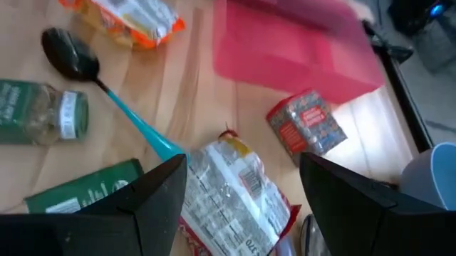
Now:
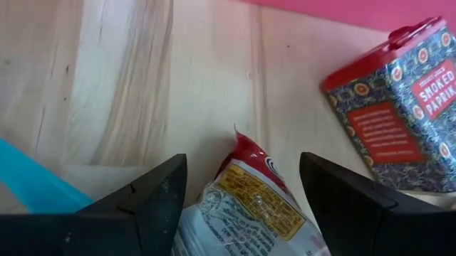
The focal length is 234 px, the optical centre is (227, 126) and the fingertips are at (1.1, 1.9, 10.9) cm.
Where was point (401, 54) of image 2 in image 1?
[293, 101]
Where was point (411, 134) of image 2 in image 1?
[299, 133]
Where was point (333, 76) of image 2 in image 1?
[270, 112]
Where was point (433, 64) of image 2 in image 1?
[309, 106]
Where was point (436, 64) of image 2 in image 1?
[311, 106]
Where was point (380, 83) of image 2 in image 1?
[284, 112]
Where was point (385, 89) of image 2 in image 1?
[287, 115]
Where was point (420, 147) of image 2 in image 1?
[304, 139]
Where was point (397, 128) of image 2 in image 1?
[295, 132]
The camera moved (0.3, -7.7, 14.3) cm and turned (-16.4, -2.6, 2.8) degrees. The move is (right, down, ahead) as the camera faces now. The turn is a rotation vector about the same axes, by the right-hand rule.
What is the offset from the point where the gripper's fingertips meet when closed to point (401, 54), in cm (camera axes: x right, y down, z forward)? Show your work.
Match in image 1: (293, 101)
Lens distortion: small
Corrected for the turn = (293, 101) rotated by (16.4, 2.6, -2.8) degrees = (307, 24)
Shift in x = 307 - 401 = -94 px
Pixels from centre = 307 - 227 = 80 px
Depth = (focal length * move right - pixels from centre * move ahead) / shift = (234 * 0.3 - 80 * 14.3) / (-94) = (70.2 - 1144) / (-94) = -1073.8 / (-94) = 11.4 cm
Right of the camera ~ 8.6 cm
Down from the camera ~ -3.6 cm
From the fingertips = (right, down, depth) - fingertips = (8.6, -3.6, 11.4) - (1.1, 1.9, 10.9) = (7.5, -5.5, 0.5) cm
Between the fingers? no
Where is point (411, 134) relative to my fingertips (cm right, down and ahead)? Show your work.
Match in image 1: (299, 133)
Lens distortion: small
Corrected for the turn = (299, 133) rotated by (16.4, 2.6, -2.8) degrees = (312, 60)
Shift in x = 312 - 411 = -99 px
Pixels from centre = 312 - 227 = 85 px
Depth = (focal length * move right - pixels from centre * move ahead) / shift = (234 * 0.3 - 85 * 14.3) / (-99) = (70.2 - 1215.5) / (-99) = -1145.3 / (-99) = 11.6 cm
Right of the camera ~ 9.3 cm
Down from the camera ~ 0.4 cm
From the fingertips = (right, down, depth) - fingertips = (9.3, 0.4, 11.6) - (1.1, 1.9, 10.9) = (8.2, -1.5, 0.7) cm
Between the fingers? no
